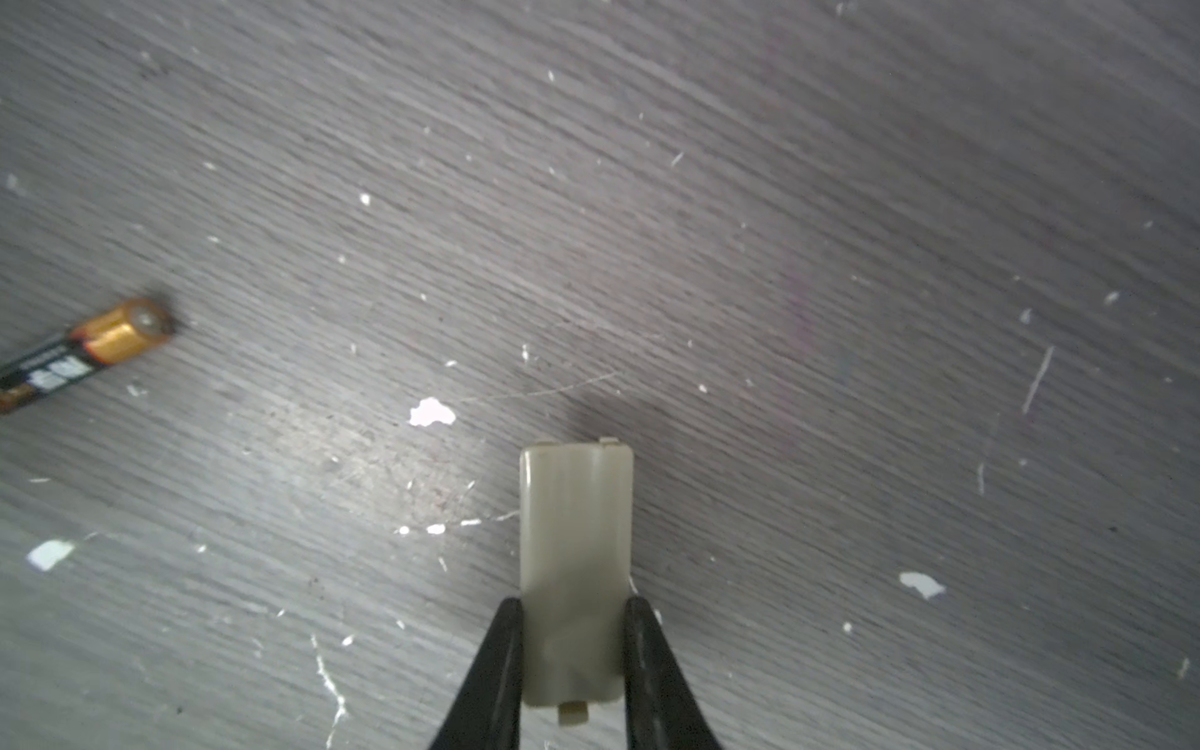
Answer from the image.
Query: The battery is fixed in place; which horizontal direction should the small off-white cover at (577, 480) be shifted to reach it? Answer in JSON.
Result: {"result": "left"}
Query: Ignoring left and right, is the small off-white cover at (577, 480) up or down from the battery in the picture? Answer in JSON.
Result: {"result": "down"}
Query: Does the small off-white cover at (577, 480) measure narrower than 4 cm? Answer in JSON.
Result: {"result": true}
